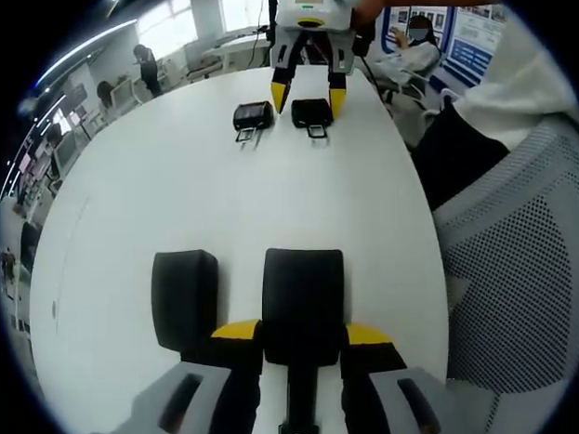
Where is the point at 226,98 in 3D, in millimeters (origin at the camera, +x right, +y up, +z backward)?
(-123, 229, -317)

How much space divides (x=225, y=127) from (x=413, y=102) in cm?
214.8

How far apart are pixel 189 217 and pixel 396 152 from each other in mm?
246

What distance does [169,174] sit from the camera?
0.704ft

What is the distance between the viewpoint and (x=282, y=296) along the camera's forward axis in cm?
10.1

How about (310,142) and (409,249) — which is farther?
(310,142)

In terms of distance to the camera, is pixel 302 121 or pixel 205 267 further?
pixel 302 121

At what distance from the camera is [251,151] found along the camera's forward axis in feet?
0.722

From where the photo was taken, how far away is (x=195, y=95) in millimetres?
364

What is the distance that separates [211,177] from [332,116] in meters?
0.170

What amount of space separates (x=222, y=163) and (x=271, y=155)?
0.189ft

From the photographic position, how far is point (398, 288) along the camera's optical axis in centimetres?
13.0

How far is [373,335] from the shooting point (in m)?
0.080

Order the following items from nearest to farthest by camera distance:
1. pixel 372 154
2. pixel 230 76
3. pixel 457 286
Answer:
pixel 457 286 → pixel 372 154 → pixel 230 76

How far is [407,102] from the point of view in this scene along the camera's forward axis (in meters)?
1.500

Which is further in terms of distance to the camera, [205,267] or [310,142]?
[310,142]

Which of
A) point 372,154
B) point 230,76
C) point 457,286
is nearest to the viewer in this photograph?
point 457,286

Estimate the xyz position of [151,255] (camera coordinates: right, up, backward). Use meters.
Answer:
(-0.138, -0.035, -0.158)

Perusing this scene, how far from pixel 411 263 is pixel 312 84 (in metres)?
0.366

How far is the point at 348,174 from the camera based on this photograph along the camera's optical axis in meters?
0.192

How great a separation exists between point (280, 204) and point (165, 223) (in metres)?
0.121

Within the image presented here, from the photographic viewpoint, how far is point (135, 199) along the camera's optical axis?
20.0cm

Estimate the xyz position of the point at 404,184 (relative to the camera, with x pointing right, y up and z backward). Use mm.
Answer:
(122, 37, -183)
